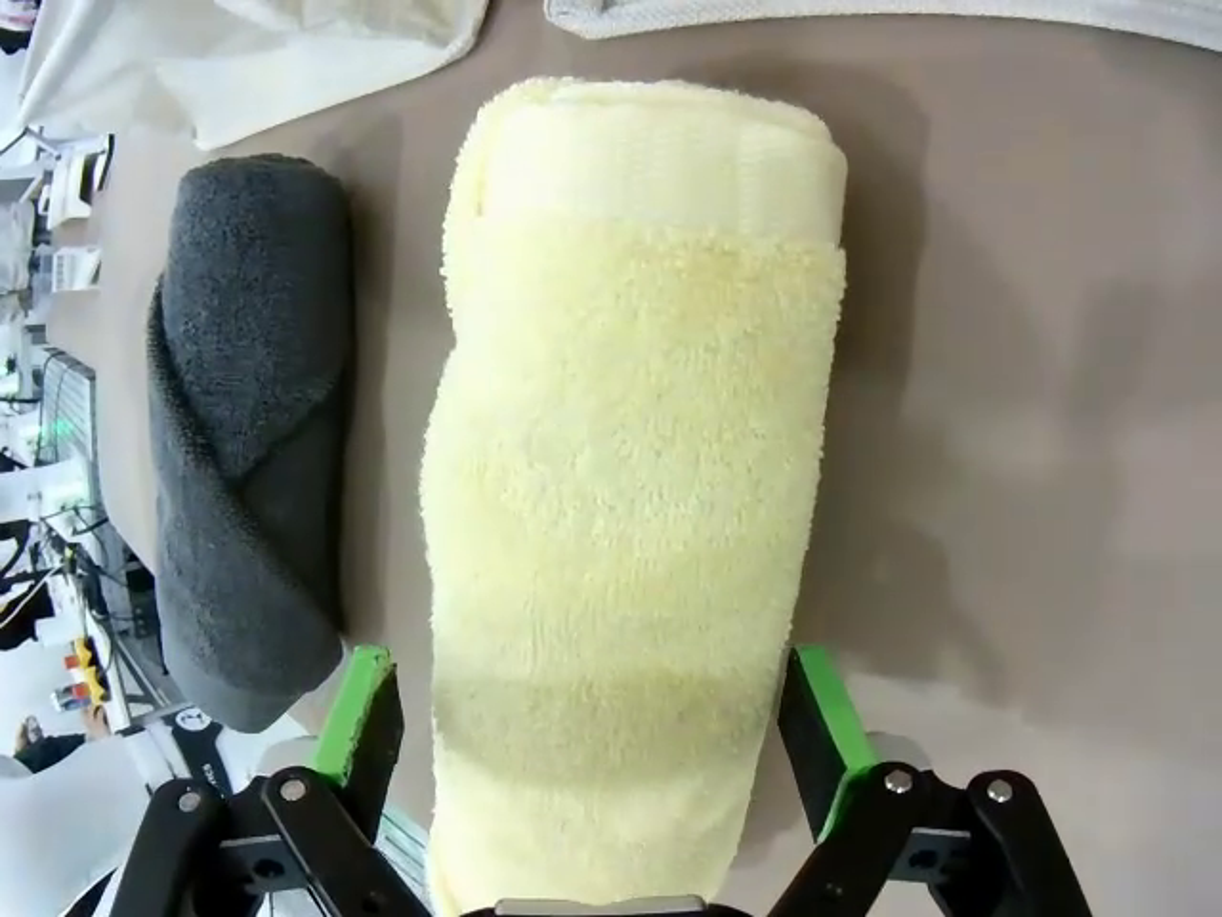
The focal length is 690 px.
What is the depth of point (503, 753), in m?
0.13
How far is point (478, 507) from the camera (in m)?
0.13
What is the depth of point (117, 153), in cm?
48.3
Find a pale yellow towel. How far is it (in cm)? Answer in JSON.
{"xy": [631, 480], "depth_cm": 12.0}
